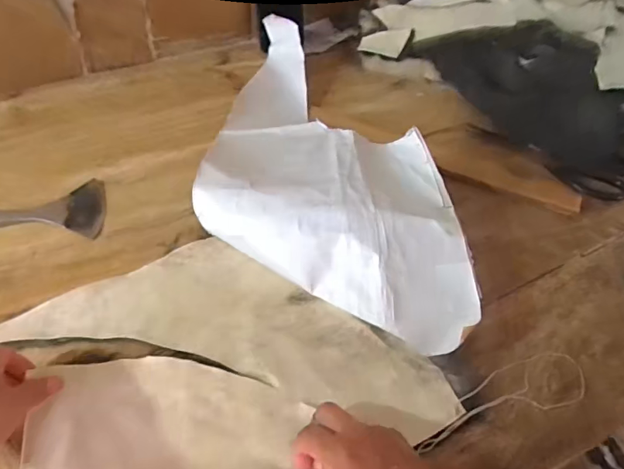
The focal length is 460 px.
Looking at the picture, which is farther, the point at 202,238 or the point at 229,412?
the point at 202,238

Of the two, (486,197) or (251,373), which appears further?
(486,197)

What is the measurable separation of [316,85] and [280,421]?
1.698 feet

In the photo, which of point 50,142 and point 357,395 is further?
point 50,142

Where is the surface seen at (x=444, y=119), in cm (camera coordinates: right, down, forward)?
(19.1, -16.5, 65.8)

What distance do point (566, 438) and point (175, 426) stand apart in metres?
0.34

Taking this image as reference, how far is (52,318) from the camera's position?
0.44 metres

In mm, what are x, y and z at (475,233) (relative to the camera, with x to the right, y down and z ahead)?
(192, -1, 535)

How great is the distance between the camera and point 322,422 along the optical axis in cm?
36.5

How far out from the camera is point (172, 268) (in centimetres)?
47.8

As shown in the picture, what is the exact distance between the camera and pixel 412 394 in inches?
16.23

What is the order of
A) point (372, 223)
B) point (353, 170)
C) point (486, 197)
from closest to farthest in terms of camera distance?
point (372, 223) < point (353, 170) < point (486, 197)

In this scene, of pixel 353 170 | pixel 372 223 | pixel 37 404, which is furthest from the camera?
pixel 353 170

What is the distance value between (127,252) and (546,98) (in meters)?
0.58

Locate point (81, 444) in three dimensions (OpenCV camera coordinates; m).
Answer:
(-0.185, 0.169, 0.367)

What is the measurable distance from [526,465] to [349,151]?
13.92 inches

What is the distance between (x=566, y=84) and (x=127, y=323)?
2.067 ft

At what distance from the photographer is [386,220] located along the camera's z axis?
0.46m

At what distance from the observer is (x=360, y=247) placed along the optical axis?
44.5cm

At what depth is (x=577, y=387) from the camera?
42.7 centimetres

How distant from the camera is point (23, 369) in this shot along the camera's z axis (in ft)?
1.28

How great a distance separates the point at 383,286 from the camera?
0.44 metres

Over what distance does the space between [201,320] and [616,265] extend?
45.7 cm
